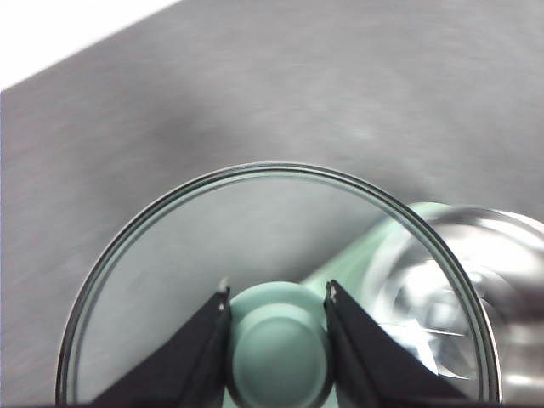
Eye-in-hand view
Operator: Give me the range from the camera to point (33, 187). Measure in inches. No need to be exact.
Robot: 16
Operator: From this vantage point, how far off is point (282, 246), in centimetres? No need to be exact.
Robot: 39
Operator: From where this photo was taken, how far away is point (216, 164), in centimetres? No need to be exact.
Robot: 42
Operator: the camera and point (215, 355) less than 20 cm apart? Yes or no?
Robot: yes
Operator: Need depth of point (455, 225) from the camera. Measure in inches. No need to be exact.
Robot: 12
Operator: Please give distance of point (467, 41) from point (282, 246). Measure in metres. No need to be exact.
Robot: 0.35
